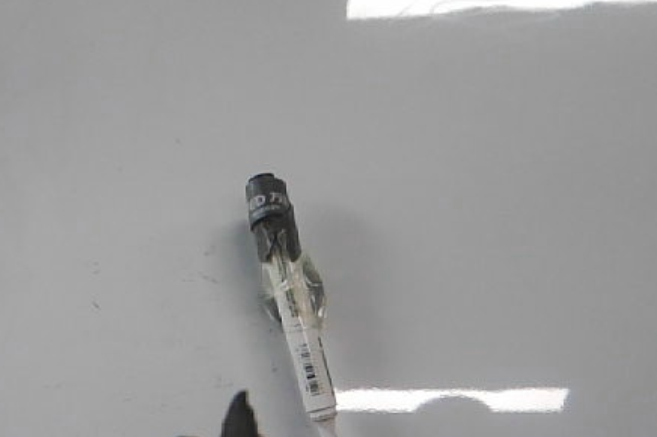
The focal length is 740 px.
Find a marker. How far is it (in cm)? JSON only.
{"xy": [293, 278], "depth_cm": 33.9}
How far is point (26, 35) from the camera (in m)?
0.392
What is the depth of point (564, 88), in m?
0.374
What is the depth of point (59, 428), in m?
0.358
